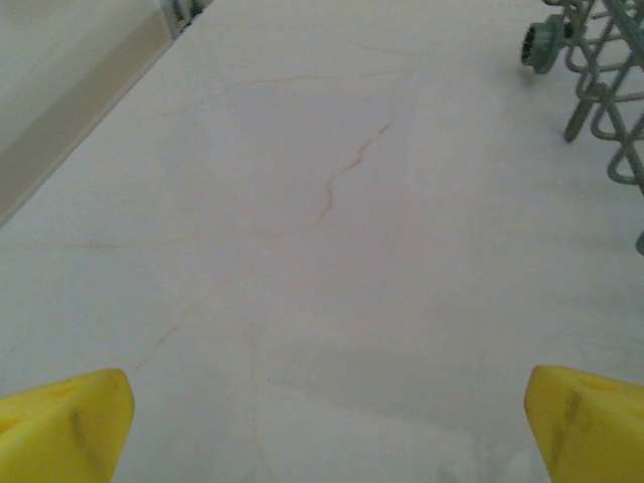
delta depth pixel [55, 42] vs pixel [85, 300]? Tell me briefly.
Pixel [55, 42] is 4.9 inches farther back.
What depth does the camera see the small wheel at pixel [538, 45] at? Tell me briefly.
Close to 10.4 inches.
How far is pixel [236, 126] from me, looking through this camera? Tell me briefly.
About 10.5 inches.
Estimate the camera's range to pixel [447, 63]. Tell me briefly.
It's about 11.8 inches away.
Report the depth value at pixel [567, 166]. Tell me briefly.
8.8 inches, roughly.
